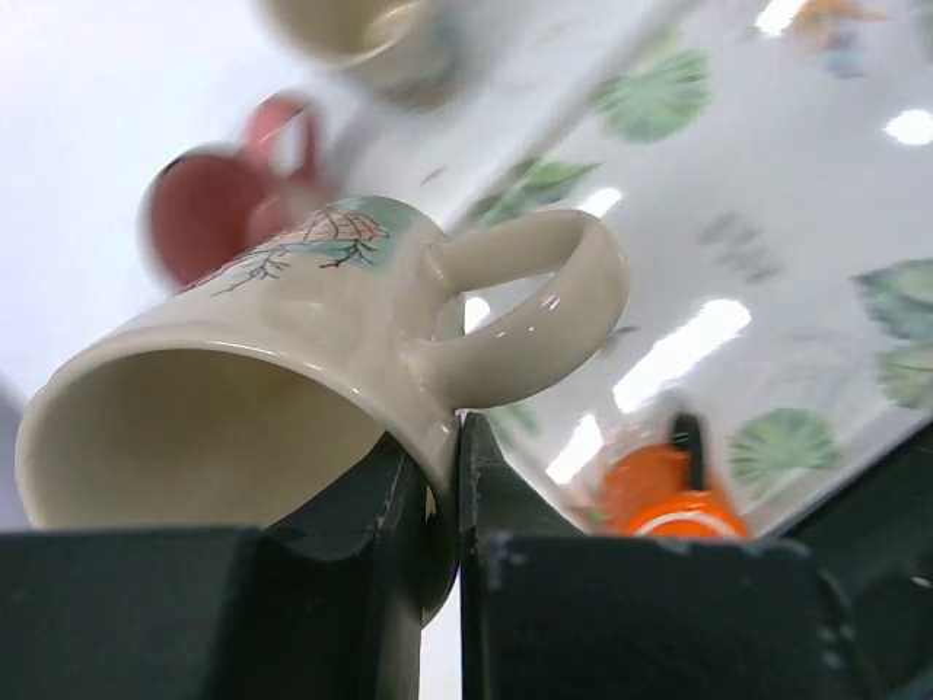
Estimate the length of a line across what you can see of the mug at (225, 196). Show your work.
Real span ≈ 12.5 cm
Edges: (148, 247), (318, 137)
Span in the image = √((318 - 148)² + (247 - 137)²) = 202 px
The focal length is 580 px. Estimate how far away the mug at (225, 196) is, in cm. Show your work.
Distance = focal length × real span / span in the image = 580 × 12.5 / 202 = 35.9 cm
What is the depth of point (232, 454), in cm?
16.3
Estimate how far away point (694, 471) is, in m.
0.35
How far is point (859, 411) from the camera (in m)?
0.38
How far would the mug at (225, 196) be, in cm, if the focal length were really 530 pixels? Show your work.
Distance = focal length × real span / span in the image = 530 × 12.5 / 202 = 32.8 cm
